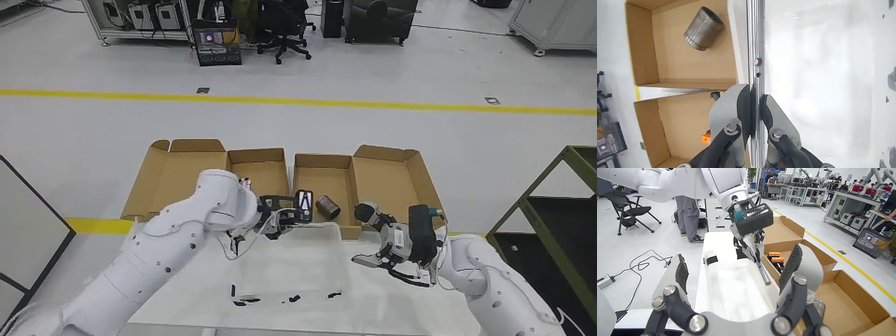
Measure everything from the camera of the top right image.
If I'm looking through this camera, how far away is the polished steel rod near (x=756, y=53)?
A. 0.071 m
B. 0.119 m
B
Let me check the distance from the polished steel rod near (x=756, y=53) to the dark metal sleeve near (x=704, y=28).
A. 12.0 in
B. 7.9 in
B
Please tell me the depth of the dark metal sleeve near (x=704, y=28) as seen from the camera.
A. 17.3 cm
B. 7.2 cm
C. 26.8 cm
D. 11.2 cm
C
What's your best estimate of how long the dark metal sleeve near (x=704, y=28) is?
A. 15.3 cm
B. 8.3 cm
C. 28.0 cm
B
